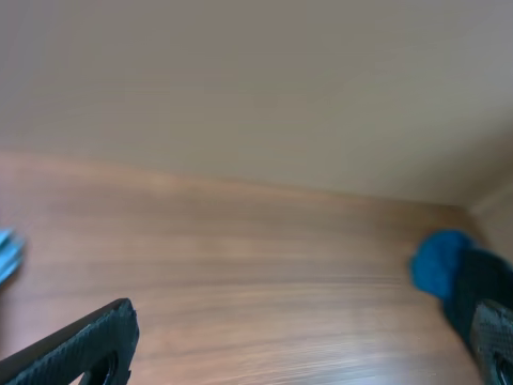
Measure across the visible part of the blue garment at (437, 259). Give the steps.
Real size ≈ 10.2 cm
Edges: (418, 250), (457, 268)
Size in pixels = √((457 − 418)² + (268 − 250)²) = 43 px
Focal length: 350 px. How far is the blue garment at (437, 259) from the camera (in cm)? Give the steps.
Distance from the camera = focal length × real size ÷ size in pixels = 350 × 10.2 ÷ 43 = 83.0 cm
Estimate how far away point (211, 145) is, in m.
0.617
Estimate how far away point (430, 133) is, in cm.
71.9
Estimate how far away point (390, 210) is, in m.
0.903
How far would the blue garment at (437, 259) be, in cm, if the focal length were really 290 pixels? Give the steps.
Distance from the camera = focal length × real size ÷ size in pixels = 290 × 10.2 ÷ 43 = 68.8 cm
